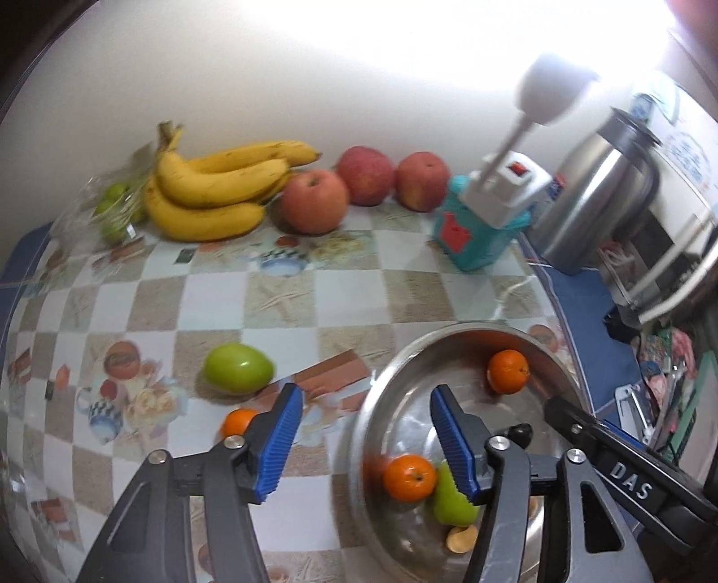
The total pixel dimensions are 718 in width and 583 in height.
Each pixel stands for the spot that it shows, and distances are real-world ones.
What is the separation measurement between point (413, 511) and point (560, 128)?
0.601m

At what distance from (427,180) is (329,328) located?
215 mm

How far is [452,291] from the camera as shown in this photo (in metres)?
0.280

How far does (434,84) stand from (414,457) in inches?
17.02

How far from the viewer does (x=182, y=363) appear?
0.199m

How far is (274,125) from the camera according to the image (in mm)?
293

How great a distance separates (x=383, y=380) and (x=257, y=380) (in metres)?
0.090

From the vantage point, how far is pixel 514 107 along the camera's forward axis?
0.960 ft

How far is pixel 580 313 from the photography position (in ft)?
1.001

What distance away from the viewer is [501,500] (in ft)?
0.167

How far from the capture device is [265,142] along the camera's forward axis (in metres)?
0.263

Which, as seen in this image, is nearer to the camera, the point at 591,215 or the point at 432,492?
the point at 432,492

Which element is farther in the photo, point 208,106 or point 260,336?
point 208,106

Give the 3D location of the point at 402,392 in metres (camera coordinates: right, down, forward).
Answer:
(0.029, 0.059, 0.205)

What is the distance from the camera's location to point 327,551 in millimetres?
145

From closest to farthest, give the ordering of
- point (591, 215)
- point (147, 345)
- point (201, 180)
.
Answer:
point (147, 345)
point (201, 180)
point (591, 215)

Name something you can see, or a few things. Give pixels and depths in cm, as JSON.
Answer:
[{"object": "steel bowl", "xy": [431, 345], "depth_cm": 20.9}, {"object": "small orange", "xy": [237, 421], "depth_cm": 15.9}, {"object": "checked tablecloth", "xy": [286, 296], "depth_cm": 24.6}, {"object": "green fruit", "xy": [237, 368], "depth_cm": 17.6}]

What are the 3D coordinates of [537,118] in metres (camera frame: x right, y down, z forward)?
(0.089, -0.101, 0.092)
